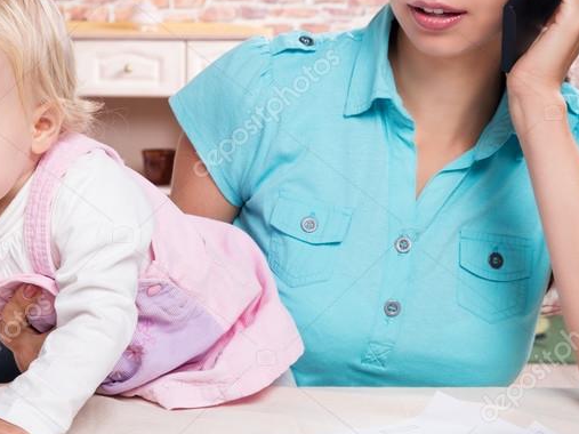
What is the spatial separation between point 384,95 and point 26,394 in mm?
658

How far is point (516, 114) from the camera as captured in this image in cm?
135

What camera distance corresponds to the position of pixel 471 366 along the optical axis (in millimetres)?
1427

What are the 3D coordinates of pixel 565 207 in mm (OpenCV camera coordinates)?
(302, -11, 1283)

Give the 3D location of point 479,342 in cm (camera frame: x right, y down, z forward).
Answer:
(23, 15, 142)

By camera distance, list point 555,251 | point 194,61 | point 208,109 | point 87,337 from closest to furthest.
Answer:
point 87,337 < point 555,251 < point 208,109 < point 194,61

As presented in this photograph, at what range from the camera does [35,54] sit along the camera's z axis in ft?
4.03

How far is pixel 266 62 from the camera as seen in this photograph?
1.54 meters

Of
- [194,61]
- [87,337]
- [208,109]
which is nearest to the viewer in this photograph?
[87,337]

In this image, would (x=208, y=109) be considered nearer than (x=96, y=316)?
No

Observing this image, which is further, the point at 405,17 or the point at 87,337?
the point at 405,17

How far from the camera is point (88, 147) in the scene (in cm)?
126

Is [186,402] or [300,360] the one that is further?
[300,360]

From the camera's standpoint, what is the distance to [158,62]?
3596mm

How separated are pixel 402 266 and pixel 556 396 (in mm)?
271

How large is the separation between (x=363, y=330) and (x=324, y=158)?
0.23 meters

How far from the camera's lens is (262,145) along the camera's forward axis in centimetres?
151

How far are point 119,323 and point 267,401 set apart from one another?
19cm

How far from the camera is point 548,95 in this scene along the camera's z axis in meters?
1.34

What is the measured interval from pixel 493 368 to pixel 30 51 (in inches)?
26.9

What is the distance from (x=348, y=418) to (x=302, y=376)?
1.13 ft

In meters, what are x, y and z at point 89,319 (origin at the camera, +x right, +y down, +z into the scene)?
(-0.19, 0.10, 1.11)

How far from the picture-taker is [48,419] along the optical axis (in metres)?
1.03
